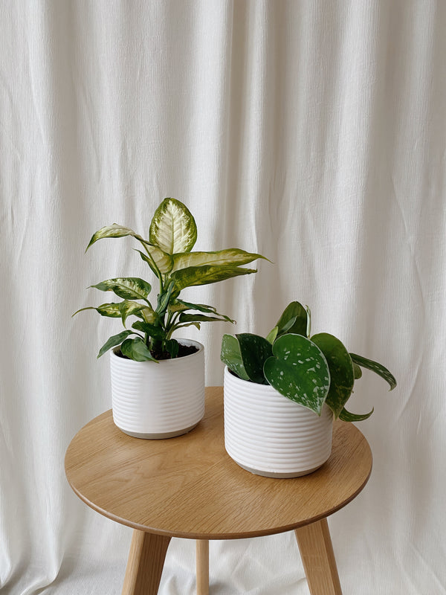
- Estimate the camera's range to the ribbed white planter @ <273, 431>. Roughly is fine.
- 0.85 metres
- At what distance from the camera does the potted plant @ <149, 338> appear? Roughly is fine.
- 0.99 metres
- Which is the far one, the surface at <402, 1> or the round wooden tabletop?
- the surface at <402, 1>
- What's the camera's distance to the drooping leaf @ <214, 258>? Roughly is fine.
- 0.94 metres
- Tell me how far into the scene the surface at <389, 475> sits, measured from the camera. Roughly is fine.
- 1.22 metres
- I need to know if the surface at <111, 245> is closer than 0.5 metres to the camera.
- nope
